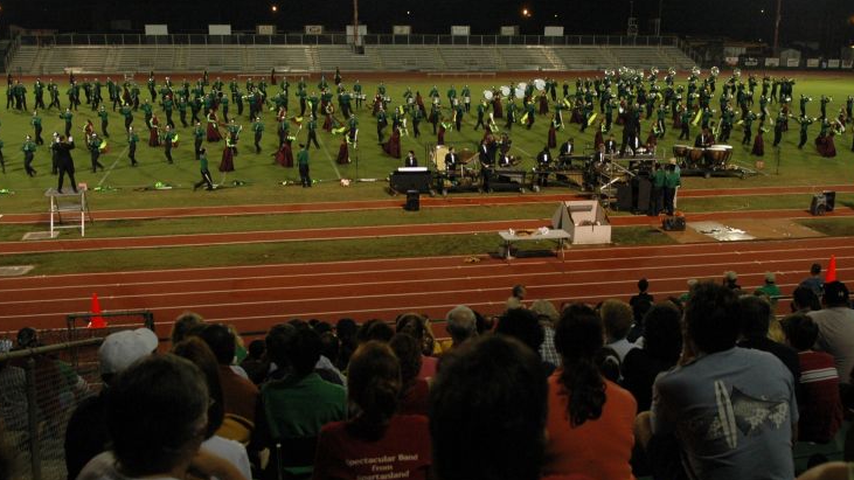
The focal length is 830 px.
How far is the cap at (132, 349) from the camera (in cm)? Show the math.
Edges: (100, 368), (156, 334)
Actual span ≈ 26.6 cm
Span in the image = sqrt((156 - 100)^2 + (368 - 334)^2) = 66 px
Distance from the camera = focal length * actual span / span in the image = 830 * 26.6 / 66 = 334.5 cm
